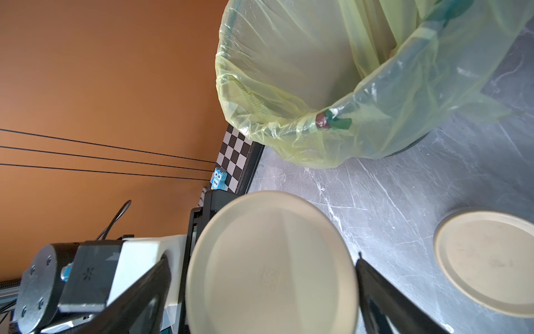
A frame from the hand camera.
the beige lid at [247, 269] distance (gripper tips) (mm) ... 11
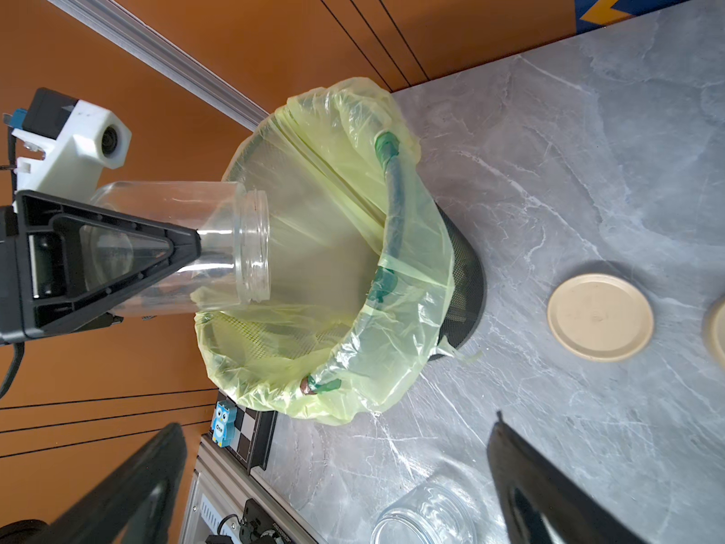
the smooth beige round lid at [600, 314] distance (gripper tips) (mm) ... 331
